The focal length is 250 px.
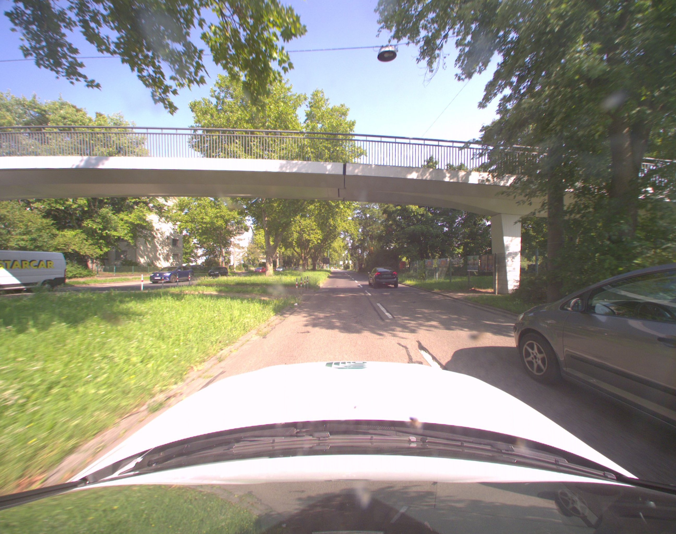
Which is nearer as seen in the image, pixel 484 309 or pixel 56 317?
pixel 56 317

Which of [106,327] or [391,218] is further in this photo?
[391,218]

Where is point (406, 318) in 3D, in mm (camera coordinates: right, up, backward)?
(1835, -1506, -7241)

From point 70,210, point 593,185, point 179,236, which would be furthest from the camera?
point 179,236

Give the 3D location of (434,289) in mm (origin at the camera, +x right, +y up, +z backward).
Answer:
(5241, -1316, -14395)

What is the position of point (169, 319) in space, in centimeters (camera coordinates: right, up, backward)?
(-375, -116, -548)

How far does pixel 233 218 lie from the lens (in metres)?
39.5

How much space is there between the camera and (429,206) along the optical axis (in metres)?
14.3

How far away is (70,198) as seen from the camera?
46.2 ft

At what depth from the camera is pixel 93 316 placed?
208 inches

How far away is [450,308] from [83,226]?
4065 centimetres

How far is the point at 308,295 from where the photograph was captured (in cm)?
1409

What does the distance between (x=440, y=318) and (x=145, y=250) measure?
46749mm

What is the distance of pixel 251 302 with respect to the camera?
824 cm

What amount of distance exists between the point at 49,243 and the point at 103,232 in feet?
22.6

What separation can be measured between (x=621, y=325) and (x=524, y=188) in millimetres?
6174

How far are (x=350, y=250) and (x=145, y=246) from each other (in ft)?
151

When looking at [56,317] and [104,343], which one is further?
[56,317]

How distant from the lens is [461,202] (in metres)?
11.9

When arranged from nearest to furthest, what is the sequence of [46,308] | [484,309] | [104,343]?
[104,343], [46,308], [484,309]

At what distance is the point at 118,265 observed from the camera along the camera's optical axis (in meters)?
37.6

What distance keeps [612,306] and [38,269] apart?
24.5m

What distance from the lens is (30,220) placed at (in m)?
21.0
